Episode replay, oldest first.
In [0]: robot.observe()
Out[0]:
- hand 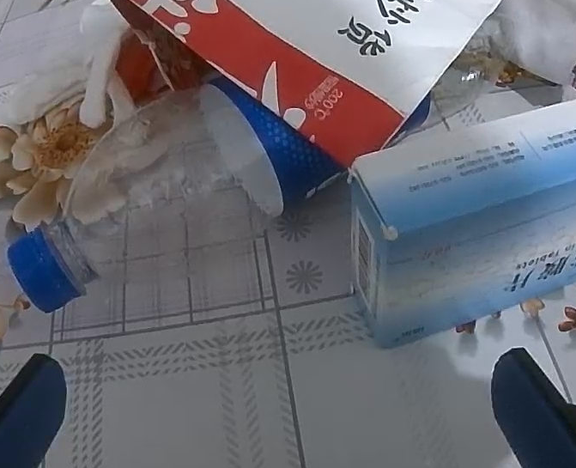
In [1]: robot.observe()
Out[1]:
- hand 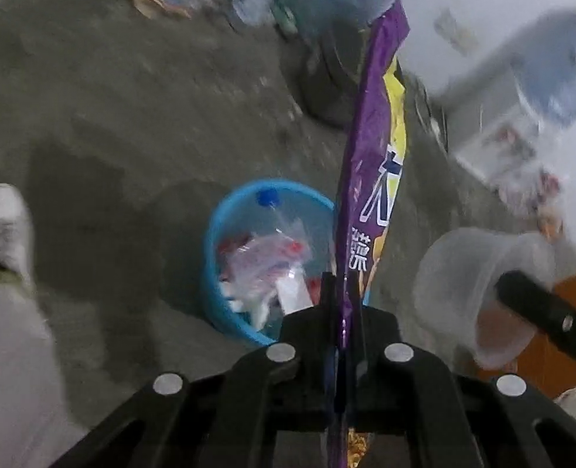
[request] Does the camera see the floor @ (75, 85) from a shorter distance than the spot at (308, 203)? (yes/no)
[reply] No
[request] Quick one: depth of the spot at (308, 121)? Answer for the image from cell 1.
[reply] 92.5 centimetres.
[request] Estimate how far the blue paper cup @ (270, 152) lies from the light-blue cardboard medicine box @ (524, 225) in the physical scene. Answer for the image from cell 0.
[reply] Looks like 8.8 centimetres.
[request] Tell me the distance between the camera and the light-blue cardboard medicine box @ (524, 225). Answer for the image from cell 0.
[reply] About 14.9 centimetres from the camera.
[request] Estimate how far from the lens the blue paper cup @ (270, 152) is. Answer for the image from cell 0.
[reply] It's 18.0 centimetres away.
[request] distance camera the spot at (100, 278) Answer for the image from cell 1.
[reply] It's 56.0 centimetres away.
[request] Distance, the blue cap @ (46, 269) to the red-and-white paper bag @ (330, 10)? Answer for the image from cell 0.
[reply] ~14.6 centimetres
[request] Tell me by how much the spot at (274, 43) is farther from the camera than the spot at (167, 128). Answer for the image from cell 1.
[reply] Roughly 26.5 centimetres farther from the camera.
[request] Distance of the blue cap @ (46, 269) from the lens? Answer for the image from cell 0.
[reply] It's 17.2 centimetres away.
